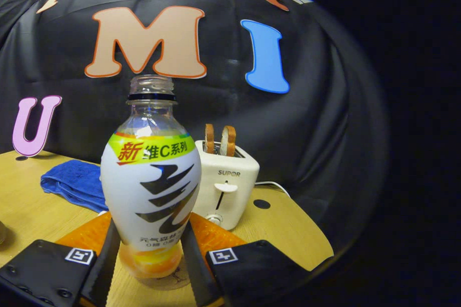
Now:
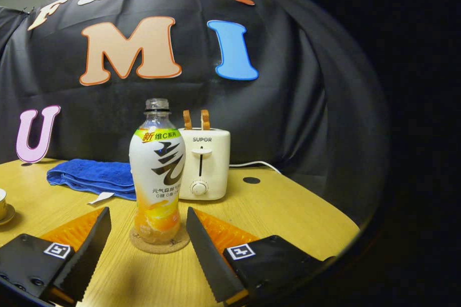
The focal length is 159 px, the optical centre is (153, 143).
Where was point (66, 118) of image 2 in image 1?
[67, 110]
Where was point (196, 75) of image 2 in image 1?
[222, 79]
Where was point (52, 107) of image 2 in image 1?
[52, 97]
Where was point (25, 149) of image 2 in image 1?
[21, 140]
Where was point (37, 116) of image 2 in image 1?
[36, 105]
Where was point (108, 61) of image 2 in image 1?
[120, 51]
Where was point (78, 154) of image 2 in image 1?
[78, 151]
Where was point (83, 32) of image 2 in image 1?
[95, 16]
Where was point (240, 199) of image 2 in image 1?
[249, 229]
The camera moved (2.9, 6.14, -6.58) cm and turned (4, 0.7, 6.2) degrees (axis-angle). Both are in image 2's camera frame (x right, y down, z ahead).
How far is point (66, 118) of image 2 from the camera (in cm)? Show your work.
Same point in image 1: (67, 110)
Lens distortion: too large to triangulate
Estimated depth: about 69.0 cm
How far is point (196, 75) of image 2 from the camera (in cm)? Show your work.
Same point in image 1: (222, 79)
Lens distortion: too large to triangulate
Estimated depth: about 57.8 cm
